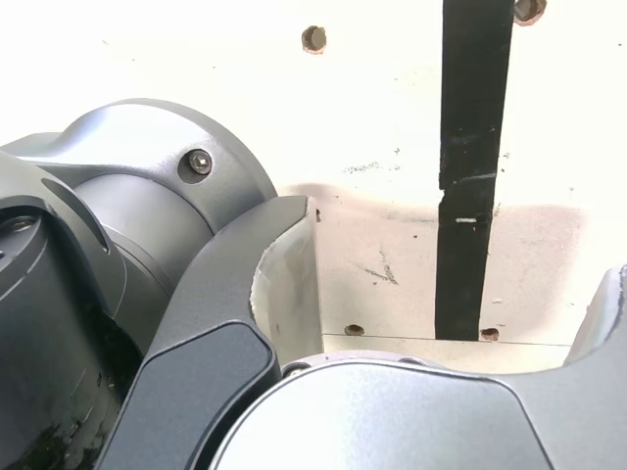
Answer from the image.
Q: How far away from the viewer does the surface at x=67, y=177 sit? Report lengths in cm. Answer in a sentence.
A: Along the camera's viewing axis, the surface at x=67, y=177 is 14.3 centimetres out.
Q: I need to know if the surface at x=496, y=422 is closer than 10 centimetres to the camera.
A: yes
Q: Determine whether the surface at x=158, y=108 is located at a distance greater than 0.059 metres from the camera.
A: yes
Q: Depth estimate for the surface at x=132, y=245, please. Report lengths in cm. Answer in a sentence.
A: From the lens, the surface at x=132, y=245 is about 12.2 centimetres away.
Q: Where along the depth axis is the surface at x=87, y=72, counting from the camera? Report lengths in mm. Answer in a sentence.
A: The range from the camera to the surface at x=87, y=72 is 147 millimetres.
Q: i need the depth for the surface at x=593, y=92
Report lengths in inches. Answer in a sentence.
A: The distance between the lens and the surface at x=593, y=92 is 4.7 inches.
